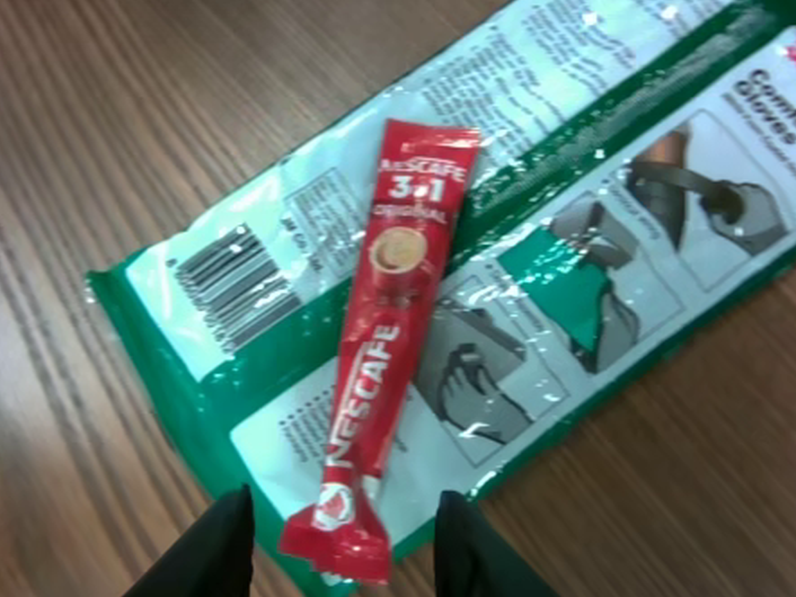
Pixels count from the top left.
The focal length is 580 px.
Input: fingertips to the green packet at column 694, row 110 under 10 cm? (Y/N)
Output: N
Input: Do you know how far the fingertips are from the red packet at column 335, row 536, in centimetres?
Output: 7.8 cm
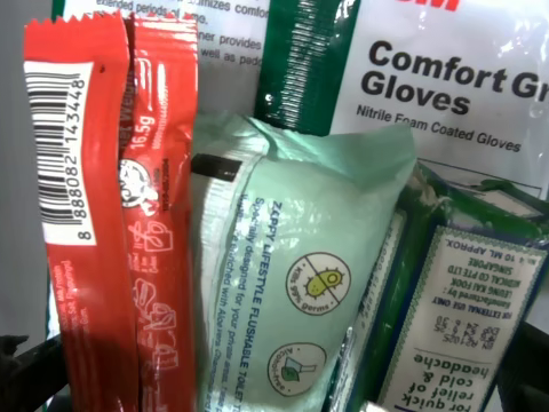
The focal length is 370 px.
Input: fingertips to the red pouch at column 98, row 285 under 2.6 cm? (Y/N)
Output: N
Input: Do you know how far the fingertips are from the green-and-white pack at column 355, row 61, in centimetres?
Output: 7.1 cm
